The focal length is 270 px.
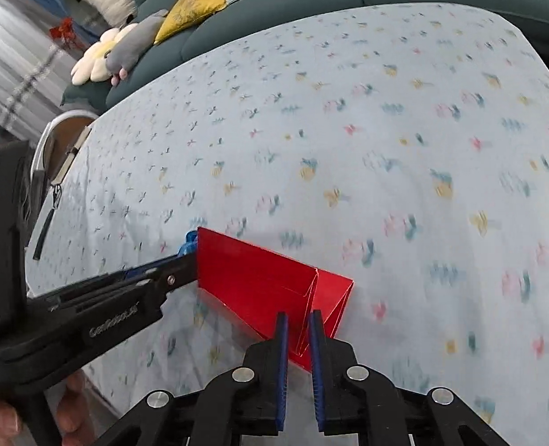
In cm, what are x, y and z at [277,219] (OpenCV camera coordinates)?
(0.2, -0.2, 19.4)

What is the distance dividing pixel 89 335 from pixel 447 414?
11.8 centimetres

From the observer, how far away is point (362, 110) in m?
0.20

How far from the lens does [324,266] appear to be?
162 mm

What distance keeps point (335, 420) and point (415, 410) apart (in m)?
0.02

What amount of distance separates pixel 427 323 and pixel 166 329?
0.613 ft

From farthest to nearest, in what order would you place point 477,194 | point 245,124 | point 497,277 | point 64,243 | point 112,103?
point 112,103, point 64,243, point 245,124, point 477,194, point 497,277

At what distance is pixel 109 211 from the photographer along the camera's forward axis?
0.35 m

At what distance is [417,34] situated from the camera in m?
0.23

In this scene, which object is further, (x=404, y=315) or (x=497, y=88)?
(x=497, y=88)

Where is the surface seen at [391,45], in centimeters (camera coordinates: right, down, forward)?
(11.9, -19.8, 23.4)

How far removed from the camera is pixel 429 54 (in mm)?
203

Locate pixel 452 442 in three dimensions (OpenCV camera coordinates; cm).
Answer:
(4.1, 5.0, 3.8)

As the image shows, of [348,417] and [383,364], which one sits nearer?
[348,417]

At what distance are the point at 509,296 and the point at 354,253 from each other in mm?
95

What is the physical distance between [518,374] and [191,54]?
117.4 cm

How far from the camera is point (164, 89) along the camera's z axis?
19.02 inches

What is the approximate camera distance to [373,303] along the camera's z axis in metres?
0.14

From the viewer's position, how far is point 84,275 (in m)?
0.32

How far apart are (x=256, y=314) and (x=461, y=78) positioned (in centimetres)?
24.7

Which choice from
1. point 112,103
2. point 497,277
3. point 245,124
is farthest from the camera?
point 112,103

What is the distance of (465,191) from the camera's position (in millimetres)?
138

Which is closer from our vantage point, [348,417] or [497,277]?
[348,417]
